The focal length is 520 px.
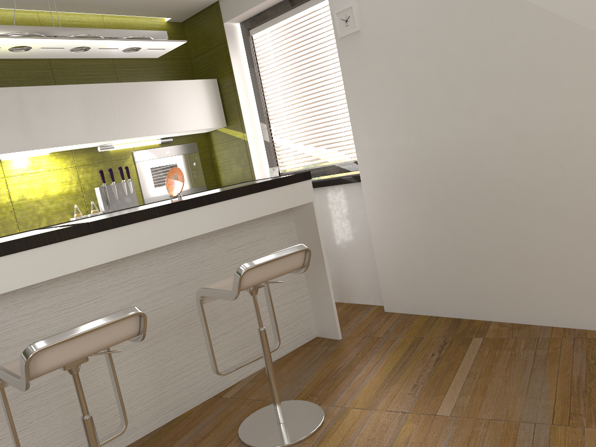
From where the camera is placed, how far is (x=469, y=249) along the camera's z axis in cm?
322

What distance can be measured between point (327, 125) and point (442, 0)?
4.66 feet

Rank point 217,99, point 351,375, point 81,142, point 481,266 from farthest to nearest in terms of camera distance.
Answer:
point 217,99, point 81,142, point 481,266, point 351,375

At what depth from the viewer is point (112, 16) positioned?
171 inches

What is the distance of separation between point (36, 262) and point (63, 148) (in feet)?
6.28

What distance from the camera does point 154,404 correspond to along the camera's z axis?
269 centimetres

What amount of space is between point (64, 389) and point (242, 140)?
2.77 m

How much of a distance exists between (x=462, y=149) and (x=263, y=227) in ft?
4.28

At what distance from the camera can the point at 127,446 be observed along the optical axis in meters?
2.56

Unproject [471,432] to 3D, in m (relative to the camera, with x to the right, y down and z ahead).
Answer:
(0.71, 0.86, 2.11)

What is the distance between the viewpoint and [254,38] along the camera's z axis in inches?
179

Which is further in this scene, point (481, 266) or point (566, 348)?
point (481, 266)

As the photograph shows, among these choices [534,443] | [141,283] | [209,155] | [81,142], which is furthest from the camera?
[209,155]

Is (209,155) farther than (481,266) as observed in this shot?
Yes

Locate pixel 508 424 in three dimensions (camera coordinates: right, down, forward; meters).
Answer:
(0.86, 0.83, 2.12)

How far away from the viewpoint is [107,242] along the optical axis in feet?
7.69

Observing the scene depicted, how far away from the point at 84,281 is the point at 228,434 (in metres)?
1.01

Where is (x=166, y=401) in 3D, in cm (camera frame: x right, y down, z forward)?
(-70, 94, 274)

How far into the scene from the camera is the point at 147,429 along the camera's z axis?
2.65 meters

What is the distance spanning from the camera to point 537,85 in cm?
273

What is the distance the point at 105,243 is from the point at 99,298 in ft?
1.11

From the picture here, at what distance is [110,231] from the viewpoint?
2353 millimetres

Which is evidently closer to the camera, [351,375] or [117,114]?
[351,375]
